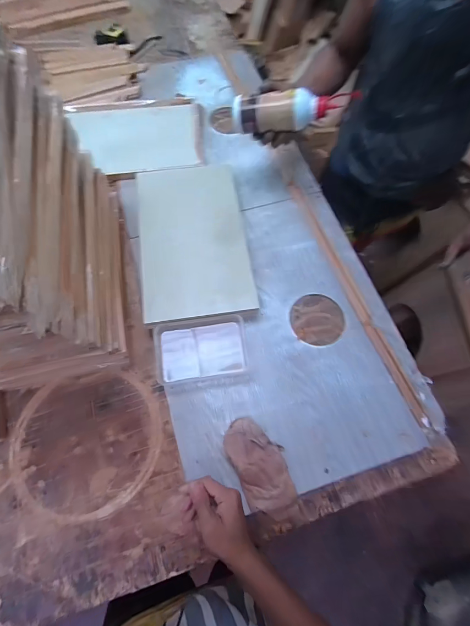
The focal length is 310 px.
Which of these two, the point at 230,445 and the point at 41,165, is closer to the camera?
the point at 41,165

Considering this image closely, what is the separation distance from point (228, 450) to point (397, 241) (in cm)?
130.3

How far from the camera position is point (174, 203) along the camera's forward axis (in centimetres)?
69.2

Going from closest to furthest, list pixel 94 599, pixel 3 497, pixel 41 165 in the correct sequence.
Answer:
pixel 41 165, pixel 94 599, pixel 3 497

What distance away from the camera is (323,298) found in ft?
2.233

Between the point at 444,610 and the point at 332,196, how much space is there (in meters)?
1.378

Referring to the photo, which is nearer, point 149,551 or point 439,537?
point 149,551

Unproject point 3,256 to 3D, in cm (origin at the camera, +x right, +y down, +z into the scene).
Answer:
(-20.6, -5.1, 27.9)

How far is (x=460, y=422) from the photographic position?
1.288 m

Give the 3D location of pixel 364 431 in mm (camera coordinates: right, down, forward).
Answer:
(231, 212, 564)

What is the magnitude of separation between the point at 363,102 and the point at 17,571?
1.116m

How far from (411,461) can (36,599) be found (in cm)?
64.3

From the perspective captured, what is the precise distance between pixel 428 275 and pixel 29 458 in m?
1.311

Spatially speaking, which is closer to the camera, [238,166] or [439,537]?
[238,166]

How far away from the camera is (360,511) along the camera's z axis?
47.26 inches

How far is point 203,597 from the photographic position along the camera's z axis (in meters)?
0.435

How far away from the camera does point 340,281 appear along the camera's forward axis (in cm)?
67.6

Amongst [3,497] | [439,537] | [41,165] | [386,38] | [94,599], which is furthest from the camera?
[439,537]

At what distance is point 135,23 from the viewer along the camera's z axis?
103.1 cm

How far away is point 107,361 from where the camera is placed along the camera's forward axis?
0.576 meters

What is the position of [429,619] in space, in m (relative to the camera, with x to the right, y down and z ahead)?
(0.644, 1.016, 1.042)

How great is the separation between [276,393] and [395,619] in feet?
3.667

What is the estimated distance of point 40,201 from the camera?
1.288 feet
